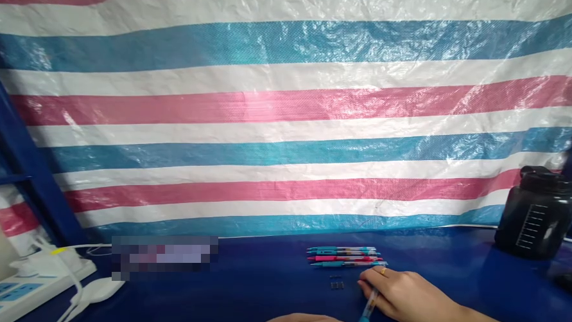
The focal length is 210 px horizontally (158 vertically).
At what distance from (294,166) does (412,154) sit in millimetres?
288

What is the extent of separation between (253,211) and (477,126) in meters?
0.606

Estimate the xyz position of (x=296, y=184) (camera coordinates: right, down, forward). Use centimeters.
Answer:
(2.7, 8.0, 52.7)

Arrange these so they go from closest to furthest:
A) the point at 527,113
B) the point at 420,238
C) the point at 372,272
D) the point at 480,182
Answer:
1. the point at 372,272
2. the point at 527,113
3. the point at 480,182
4. the point at 420,238

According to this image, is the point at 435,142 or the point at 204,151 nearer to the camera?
the point at 435,142

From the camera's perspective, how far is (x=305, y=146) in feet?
1.529

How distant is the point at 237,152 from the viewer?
513mm

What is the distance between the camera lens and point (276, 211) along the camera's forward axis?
564mm

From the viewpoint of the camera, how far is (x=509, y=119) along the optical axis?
34.9 centimetres

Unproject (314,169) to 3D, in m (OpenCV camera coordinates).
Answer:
(0.071, 0.028, 0.499)

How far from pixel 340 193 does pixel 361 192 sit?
5.4 centimetres

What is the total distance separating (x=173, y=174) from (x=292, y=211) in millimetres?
318

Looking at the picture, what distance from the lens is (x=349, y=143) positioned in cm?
45.2

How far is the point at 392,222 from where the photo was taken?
0.474 metres

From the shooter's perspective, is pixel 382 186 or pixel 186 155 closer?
pixel 382 186

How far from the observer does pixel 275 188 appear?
54.2 cm

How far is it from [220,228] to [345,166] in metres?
0.412

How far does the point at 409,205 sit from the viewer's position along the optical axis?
1.486 feet

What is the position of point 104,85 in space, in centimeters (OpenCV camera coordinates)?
(-36.7, -20.5, 52.3)

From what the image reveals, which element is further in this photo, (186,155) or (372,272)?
(186,155)

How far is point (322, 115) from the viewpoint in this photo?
429mm

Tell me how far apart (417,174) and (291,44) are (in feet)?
1.414

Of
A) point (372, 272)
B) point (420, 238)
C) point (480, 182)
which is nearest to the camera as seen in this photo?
point (372, 272)
